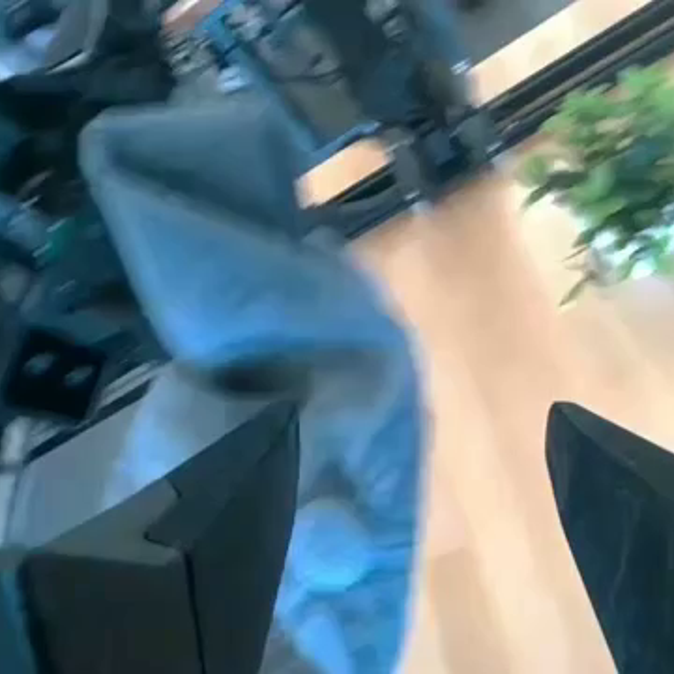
planar TCP move to the potted plant at (x=639, y=152) (metres; use signs: + is right and up) ... (0.184, 0.026)
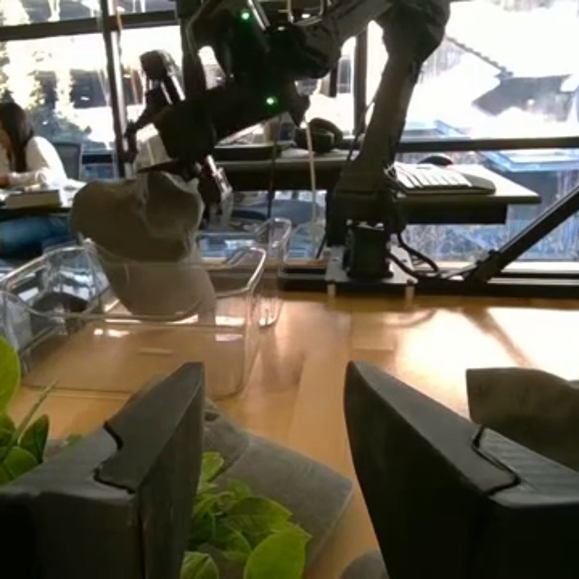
planar TCP move to the plant at (x=221, y=529) (metres; count right and up as positive) ... (-0.015, -0.115)
